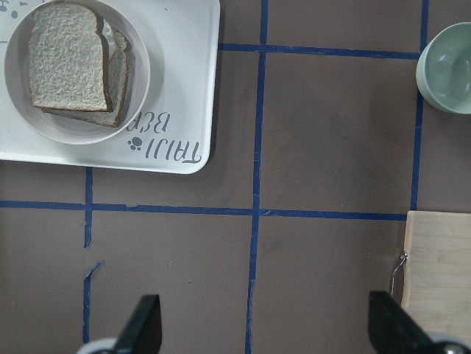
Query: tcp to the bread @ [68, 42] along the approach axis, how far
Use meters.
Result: 0.292 m
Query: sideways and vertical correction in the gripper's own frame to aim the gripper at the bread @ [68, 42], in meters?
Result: Left by 0.228 m / up by 0.203 m
